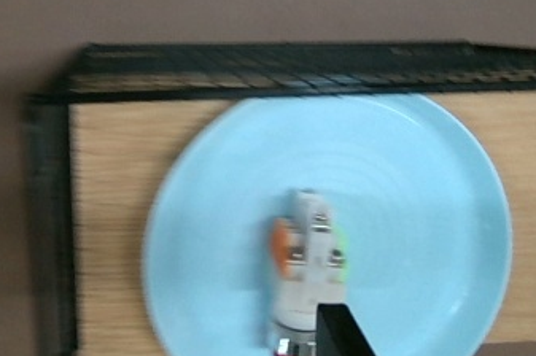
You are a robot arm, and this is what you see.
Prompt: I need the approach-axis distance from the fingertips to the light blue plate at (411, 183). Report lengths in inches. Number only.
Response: 6.0

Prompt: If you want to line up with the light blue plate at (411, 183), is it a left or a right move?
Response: right

